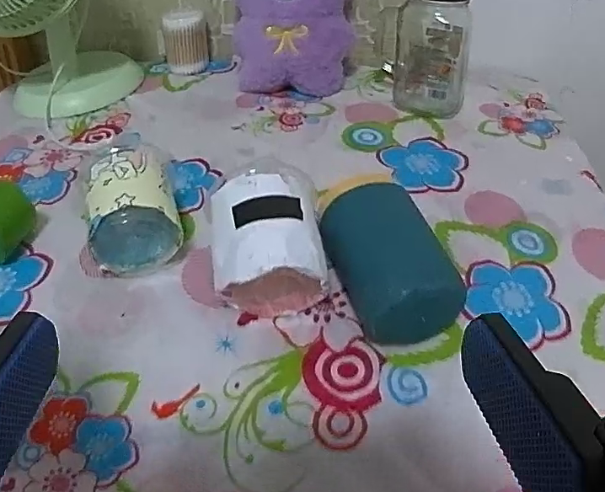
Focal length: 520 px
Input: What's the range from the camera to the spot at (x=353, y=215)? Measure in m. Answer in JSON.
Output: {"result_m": 0.328}
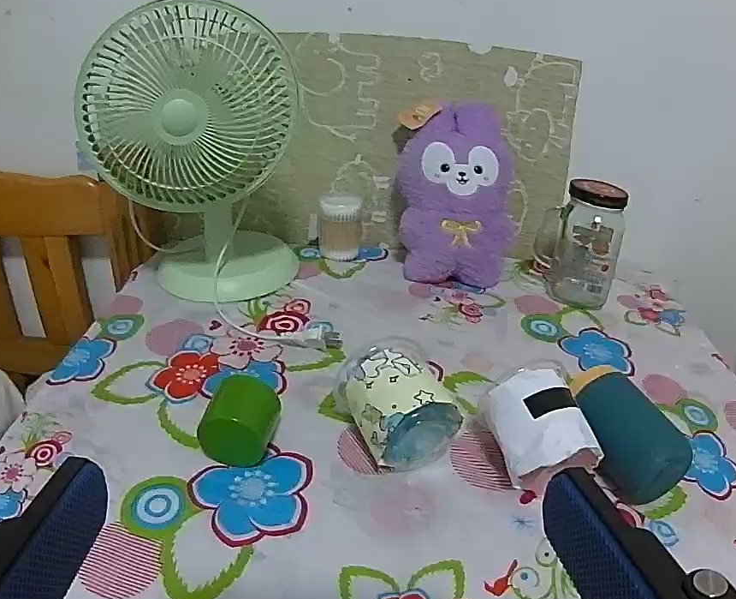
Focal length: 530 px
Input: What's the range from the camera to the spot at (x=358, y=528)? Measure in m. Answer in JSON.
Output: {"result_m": 0.319}
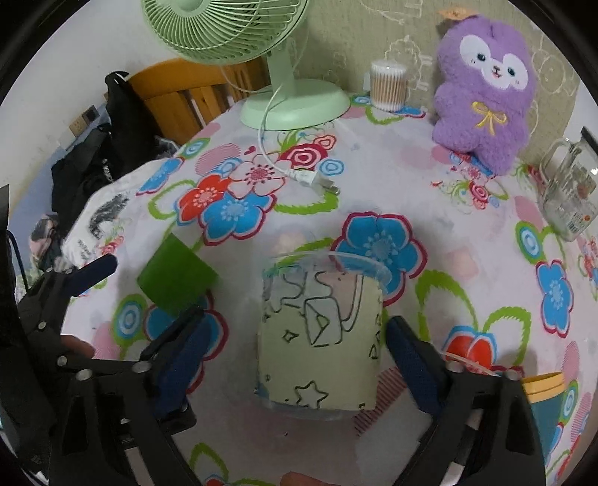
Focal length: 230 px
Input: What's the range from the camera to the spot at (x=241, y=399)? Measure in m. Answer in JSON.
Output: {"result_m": 0.135}
